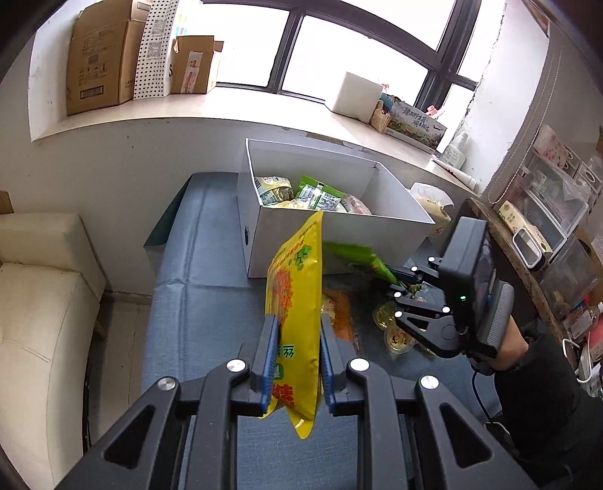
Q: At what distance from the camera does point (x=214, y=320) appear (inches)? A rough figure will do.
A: 10
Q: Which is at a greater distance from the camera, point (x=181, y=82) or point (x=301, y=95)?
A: point (x=301, y=95)
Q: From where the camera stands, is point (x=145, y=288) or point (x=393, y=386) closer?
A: point (x=393, y=386)
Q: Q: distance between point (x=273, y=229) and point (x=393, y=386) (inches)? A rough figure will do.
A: 8
